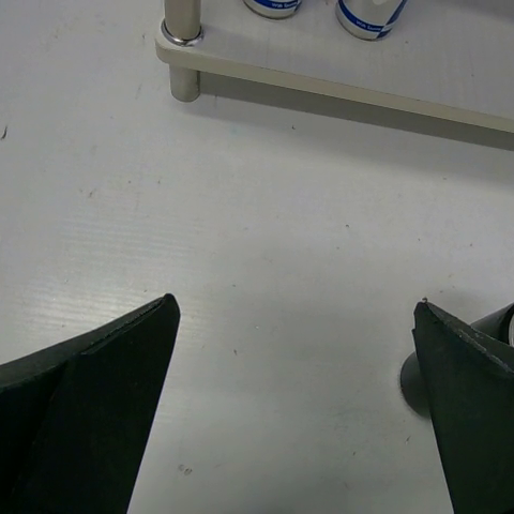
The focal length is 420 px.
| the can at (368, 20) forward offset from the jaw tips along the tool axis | 11.3 inches |
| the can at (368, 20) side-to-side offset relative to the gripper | right by 1.9 inches |
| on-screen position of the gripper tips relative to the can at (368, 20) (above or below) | below |
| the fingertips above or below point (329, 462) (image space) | above |
